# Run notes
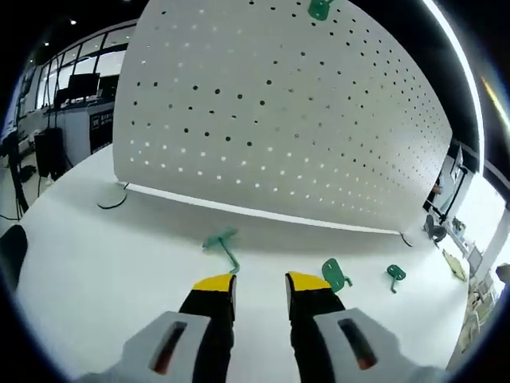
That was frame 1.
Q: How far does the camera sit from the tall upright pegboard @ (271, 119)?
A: 0.180 m
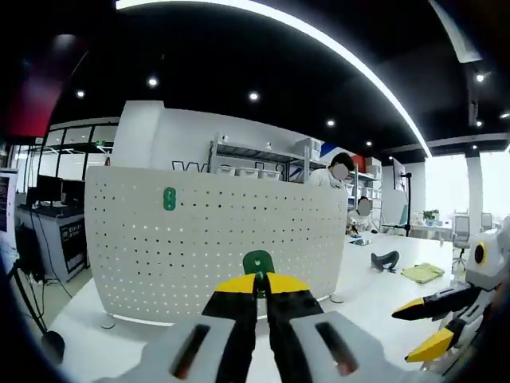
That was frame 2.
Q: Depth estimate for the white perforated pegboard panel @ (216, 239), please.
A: 0.333 m
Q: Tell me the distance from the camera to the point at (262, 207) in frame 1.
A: 0.244 m
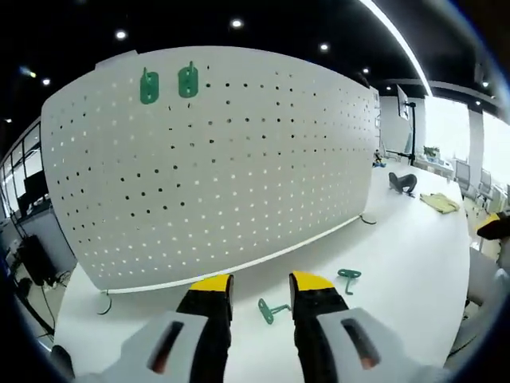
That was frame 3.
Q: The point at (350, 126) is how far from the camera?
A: 0.305 m
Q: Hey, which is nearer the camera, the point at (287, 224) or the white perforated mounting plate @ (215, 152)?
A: the white perforated mounting plate @ (215, 152)
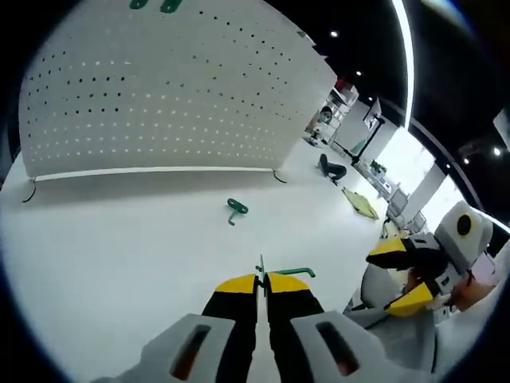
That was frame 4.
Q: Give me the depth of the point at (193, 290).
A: 0.179 m
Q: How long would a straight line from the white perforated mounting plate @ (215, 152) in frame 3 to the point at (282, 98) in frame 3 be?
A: 0.130 m
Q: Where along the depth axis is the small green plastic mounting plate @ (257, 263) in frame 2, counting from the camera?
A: 0.129 m
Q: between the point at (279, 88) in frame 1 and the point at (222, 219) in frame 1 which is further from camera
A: the point at (222, 219) in frame 1
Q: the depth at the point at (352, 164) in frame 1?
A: 0.222 m
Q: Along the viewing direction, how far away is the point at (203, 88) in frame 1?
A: 0.151 m
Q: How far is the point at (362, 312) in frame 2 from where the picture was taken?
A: 0.340 m
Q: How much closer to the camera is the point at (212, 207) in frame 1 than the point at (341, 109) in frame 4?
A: 3.610 m
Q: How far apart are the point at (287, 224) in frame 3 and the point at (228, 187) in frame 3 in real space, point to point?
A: 0.139 m
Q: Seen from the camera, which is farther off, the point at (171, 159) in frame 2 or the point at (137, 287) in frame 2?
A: the point at (171, 159) in frame 2
